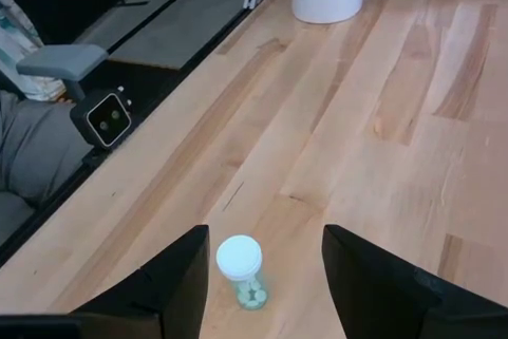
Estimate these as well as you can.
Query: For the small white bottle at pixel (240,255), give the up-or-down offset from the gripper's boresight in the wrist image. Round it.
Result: 5 cm down
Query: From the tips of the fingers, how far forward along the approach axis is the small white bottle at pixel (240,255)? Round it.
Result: 8 cm
